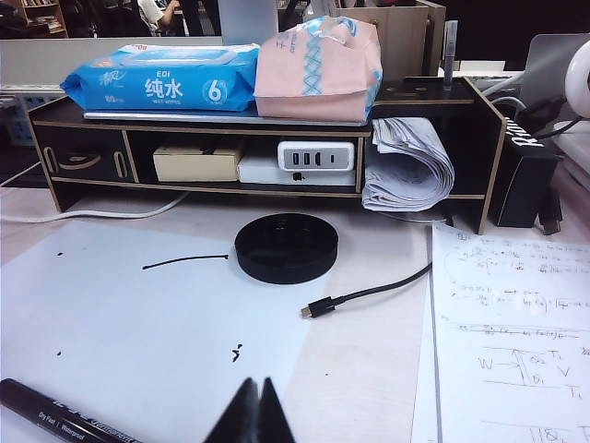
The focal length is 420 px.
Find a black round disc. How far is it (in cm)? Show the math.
Location: (285, 247)
Opposite edges: (235, 249), (336, 249)
Size in the image = 336 - 235 = 101 px
Physical size ≈ 9.5 cm
Distance from the camera = focal length * physical size / size in the image = 420 * 9.5 / 101 = 39.5 cm
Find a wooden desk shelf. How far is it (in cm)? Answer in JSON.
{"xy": [276, 128], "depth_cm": 41.1}
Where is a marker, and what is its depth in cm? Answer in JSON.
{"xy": [65, 419], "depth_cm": 24.4}
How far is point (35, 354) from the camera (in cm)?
30.7
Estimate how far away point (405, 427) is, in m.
0.251
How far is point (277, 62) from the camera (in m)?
0.395
